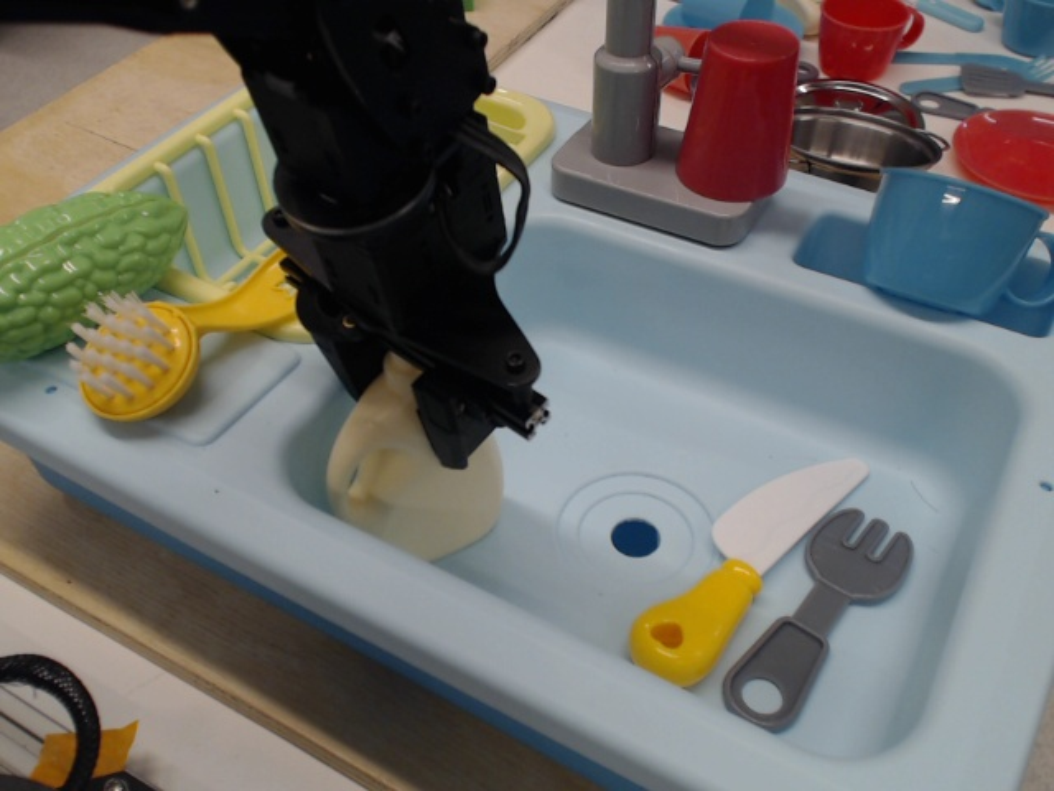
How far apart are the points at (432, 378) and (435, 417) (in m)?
0.013
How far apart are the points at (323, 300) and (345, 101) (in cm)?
9.8
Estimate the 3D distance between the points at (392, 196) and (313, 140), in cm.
2.3
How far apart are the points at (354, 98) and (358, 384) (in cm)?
13.0
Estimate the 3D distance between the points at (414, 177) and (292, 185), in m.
0.030
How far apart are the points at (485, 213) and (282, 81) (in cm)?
7.5
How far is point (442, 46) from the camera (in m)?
0.216
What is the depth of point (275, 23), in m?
0.181
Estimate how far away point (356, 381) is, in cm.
32.3
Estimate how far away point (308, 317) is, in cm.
30.0
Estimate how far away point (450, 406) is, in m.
0.275
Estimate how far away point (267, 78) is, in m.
0.213
